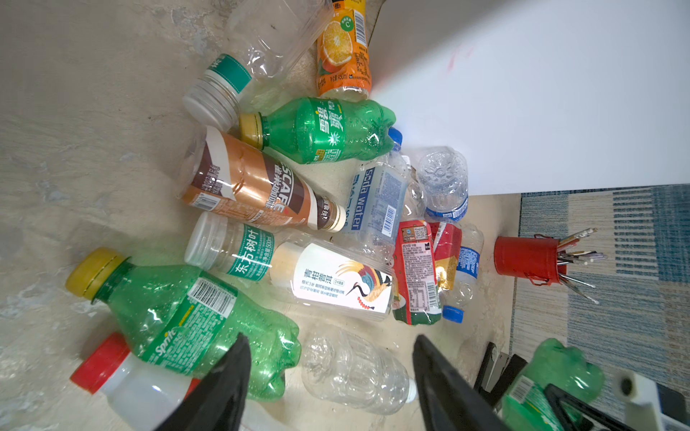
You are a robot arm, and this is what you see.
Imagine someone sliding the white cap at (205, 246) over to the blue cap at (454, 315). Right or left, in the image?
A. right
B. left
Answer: A
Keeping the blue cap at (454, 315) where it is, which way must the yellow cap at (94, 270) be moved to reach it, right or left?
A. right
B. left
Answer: A
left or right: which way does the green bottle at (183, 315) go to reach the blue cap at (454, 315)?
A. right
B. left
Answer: A
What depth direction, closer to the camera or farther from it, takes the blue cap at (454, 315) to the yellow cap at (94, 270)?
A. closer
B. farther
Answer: A
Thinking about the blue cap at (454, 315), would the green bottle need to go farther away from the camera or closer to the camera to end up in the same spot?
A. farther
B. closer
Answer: A
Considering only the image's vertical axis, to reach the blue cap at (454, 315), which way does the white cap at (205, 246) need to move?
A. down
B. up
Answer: A
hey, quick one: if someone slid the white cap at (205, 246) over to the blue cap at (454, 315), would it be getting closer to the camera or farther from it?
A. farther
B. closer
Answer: A
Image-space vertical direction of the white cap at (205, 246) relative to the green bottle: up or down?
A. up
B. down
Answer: A
